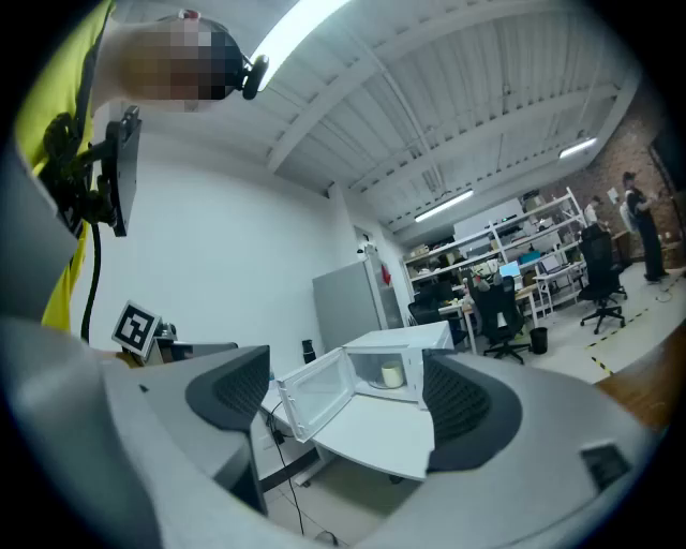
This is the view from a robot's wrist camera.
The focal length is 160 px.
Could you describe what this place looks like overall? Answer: It looks like a bright workshop or lab with pale walls, a ribbed white ceiling and long strip lights. In front of the gripper, a white microwave-like box sits open on a white table, while shelves, desks and black office chairs fill the background. A person in yellow is close by on the left, and others are far off near a brick wall.
Which one is farther, camera-wise: point (269, 209) or the microwave near (408, 341)? Answer: Point (269, 209) is deeper.
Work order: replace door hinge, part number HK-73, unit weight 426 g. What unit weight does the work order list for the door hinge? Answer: 426 g
Report the point-to-point distance between the microwave near (408, 341) and point (396, 211). (Unit: metres) Answer: Around 3.26 m, point to point.
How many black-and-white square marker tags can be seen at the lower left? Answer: Just one.
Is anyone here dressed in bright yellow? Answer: Yes, the person at the upper left is wearing bright yellow.
